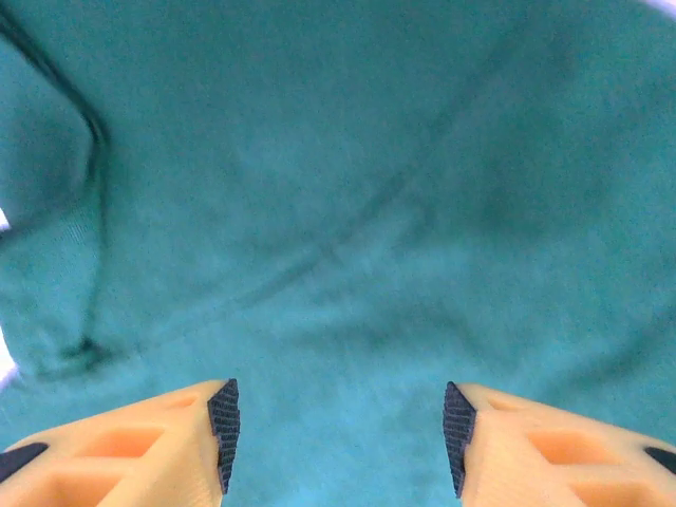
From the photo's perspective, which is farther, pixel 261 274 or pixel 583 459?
pixel 261 274

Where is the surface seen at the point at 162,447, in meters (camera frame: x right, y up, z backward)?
(-0.027, -0.030, -0.063)

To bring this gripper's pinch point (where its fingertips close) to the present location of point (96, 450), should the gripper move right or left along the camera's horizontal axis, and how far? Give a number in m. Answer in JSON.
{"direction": "left", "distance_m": 0.040}

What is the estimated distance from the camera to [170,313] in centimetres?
15.3

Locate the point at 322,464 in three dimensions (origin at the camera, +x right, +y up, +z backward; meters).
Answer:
(-0.006, -0.092, -0.180)

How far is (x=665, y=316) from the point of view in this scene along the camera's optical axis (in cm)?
11.0

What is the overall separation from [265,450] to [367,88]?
6.08 inches

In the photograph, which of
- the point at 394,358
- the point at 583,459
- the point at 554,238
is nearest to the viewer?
the point at 583,459

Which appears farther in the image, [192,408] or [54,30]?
[54,30]

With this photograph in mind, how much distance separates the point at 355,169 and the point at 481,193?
0.034 meters

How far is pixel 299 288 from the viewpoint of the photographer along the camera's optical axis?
13.7 centimetres

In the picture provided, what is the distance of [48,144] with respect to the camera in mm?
129

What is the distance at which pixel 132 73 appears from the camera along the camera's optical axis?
115 mm

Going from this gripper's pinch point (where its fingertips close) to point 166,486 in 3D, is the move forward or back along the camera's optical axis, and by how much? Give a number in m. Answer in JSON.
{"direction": "back", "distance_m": 0.035}

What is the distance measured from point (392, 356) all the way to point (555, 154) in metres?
0.081

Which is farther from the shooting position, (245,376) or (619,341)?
(245,376)

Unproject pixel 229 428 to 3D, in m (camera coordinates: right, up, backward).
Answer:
(-0.023, -0.038, -0.089)

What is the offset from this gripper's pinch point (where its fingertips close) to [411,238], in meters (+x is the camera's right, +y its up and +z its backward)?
(0.020, 0.038, -0.027)

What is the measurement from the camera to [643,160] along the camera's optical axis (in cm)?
9.6

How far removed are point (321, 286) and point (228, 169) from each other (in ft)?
0.153

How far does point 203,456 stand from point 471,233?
0.085m

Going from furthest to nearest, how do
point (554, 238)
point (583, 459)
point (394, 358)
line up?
point (394, 358), point (554, 238), point (583, 459)

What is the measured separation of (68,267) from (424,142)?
0.128 m

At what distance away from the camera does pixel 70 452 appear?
0.061 metres

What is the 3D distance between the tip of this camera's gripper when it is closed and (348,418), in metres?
0.077

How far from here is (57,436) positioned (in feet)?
0.215

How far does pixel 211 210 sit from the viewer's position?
128mm
